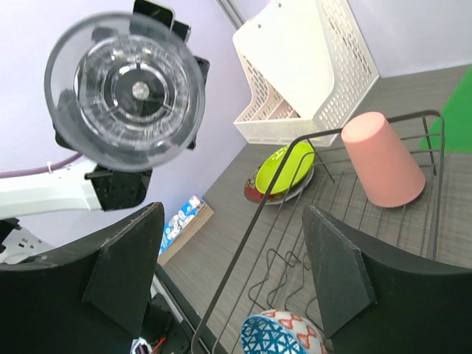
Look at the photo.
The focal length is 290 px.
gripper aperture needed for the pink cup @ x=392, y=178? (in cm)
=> 7 centimetres.
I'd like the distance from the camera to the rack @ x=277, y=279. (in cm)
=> 50 centimetres.
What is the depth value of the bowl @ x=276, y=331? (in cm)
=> 31 centimetres.
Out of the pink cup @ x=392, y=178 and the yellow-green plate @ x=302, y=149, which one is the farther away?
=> The yellow-green plate.
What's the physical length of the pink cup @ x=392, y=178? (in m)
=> 0.14 metres.
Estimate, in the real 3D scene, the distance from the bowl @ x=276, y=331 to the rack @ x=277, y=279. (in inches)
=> 7 inches.
